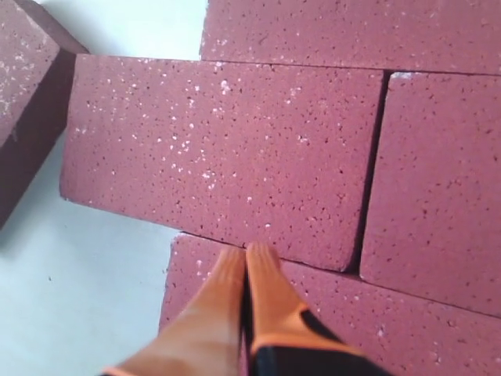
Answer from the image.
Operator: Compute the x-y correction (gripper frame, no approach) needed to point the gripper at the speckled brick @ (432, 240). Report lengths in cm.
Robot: 9.8 cm right, then 3.3 cm down
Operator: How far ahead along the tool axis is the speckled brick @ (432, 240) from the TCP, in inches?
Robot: 3.0 in
